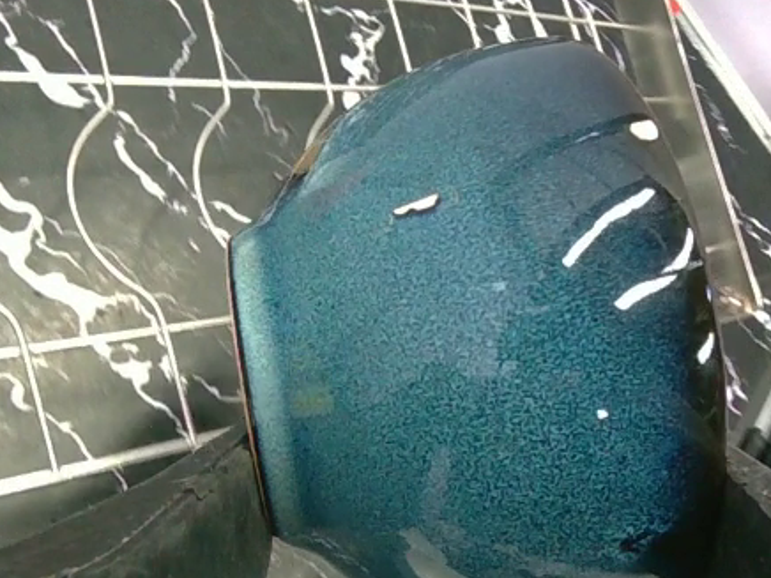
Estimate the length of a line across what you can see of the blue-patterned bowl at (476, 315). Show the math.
Real span ≈ 7.0 cm
Edges: (248, 392), (712, 315)
Apparent span = √((712 - 248)² + (392 - 315)²) = 470 px
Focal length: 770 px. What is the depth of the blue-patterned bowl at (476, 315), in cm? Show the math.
Distance = focal length × real span / apparent span = 770 × 7.0 / 470 = 11.5 cm
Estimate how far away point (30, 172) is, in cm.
26.3
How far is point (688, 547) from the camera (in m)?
0.116
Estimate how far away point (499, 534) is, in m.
0.109
